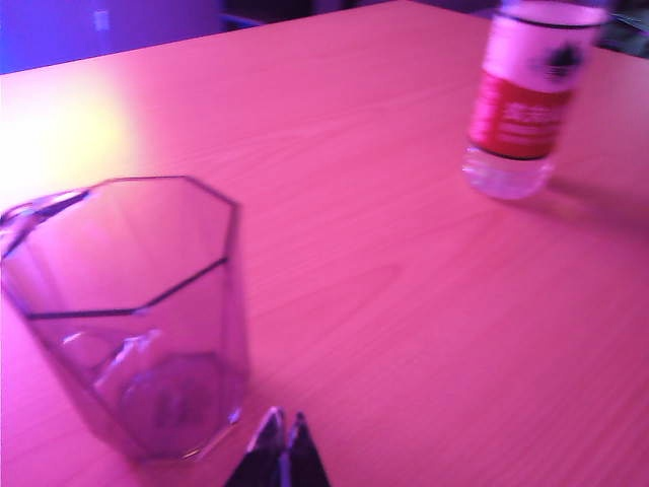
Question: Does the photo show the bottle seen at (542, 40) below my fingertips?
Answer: No

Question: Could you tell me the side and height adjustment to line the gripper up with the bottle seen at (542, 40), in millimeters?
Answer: Right 137 mm; up 51 mm

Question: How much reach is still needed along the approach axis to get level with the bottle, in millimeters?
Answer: About 250 mm

